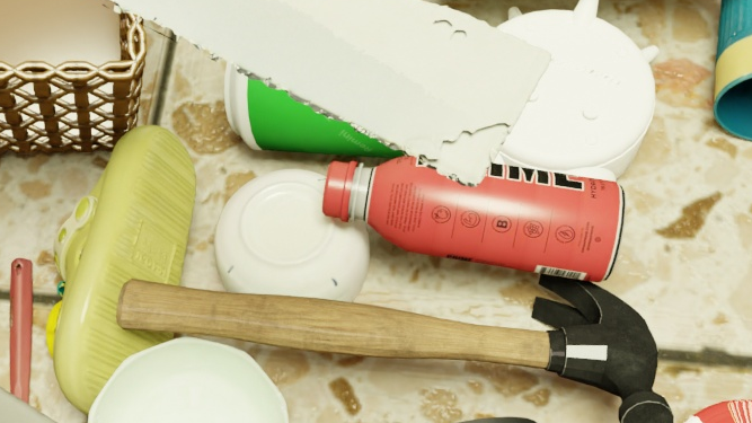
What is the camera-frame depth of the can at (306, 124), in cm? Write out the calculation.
Edge pixels: (227, 65), (403, 153)
True size across the view ≈ 13.2 cm
Apparent size = √((403 − 227)² + (153 − 65)²) = 197 px
Focal length ≈ 1030 px
Distance = focal length × true size / apparent size = 1030 × 13.2 / 197 = 69.0 cm
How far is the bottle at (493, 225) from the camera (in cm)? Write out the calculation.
Edge pixels: (324, 189), (621, 233)
True size across the view ≈ 18.3 cm
Apparent size = √((621 − 324)² + (233 − 189)²) = 300 px
Distance = focal length × true size / apparent size = 1030 × 18.3 / 300 = 62.8 cm
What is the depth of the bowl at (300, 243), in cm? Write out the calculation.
Edge pixels: (213, 238), (369, 238)
True size across the view ≈ 10.2 cm
Apparent size = 369 − 213 = 156 px
Distance = focal length × true size / apparent size = 1030 × 10.2 / 156 = 67.3 cm
